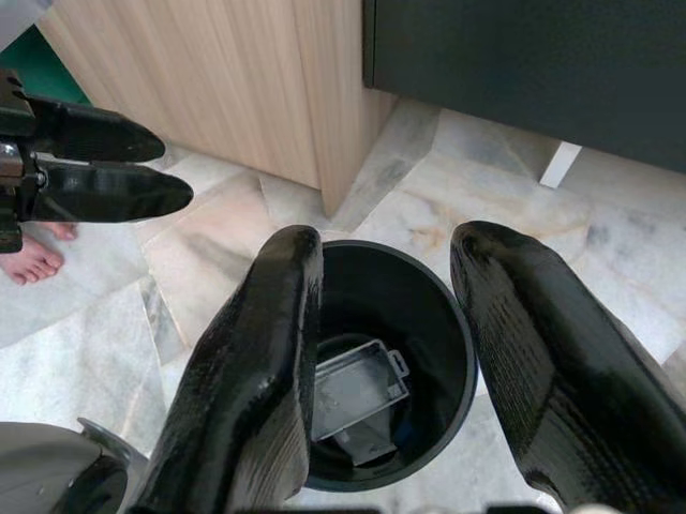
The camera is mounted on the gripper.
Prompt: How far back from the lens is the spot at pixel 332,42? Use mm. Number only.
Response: 594

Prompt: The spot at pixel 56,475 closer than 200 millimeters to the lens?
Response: no

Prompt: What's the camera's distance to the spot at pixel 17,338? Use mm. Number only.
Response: 803

